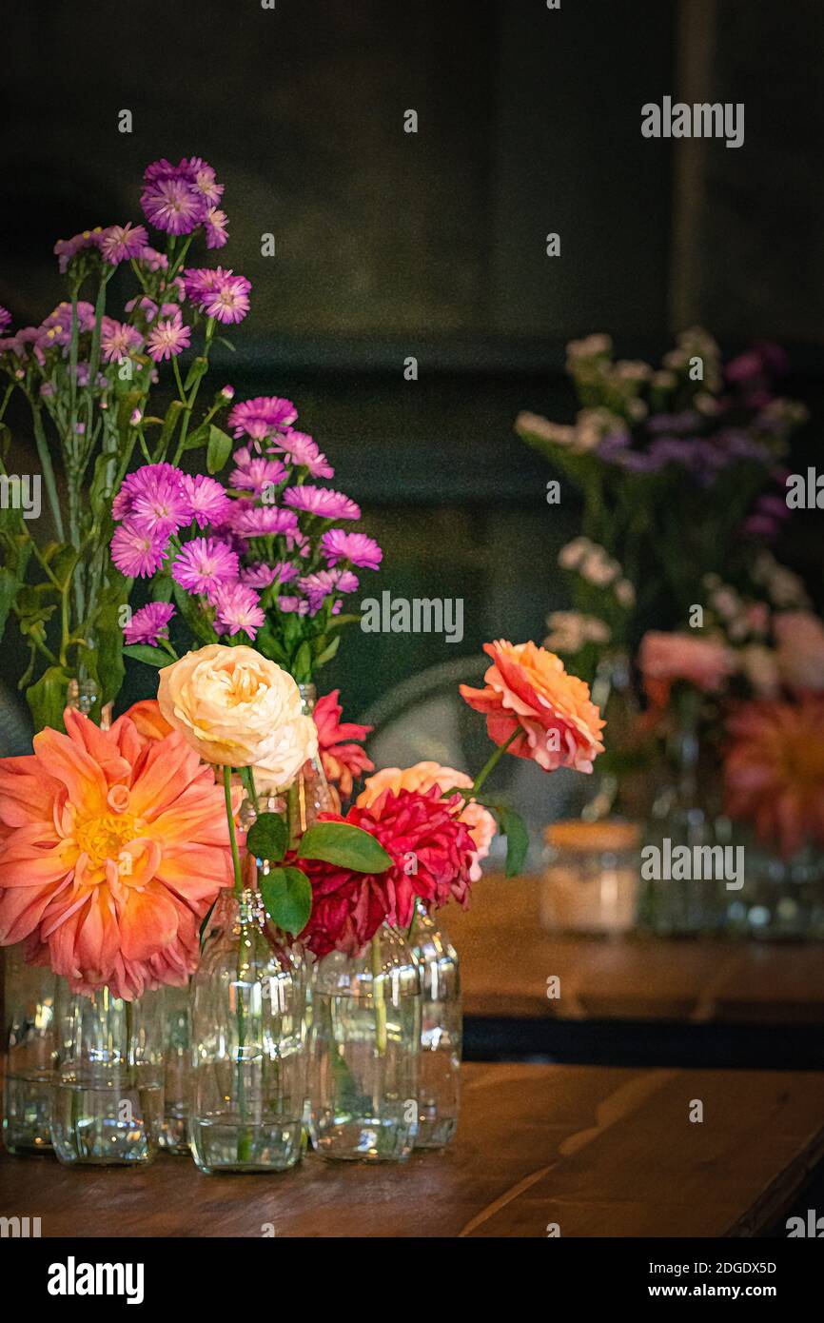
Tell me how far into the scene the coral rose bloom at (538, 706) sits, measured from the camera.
Looks like 130.9 cm.
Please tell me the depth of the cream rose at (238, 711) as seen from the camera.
Estimated at 121.8 cm.
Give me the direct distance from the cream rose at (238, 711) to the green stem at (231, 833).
That's roughly 7.4 cm.
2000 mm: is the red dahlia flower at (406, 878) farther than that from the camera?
No
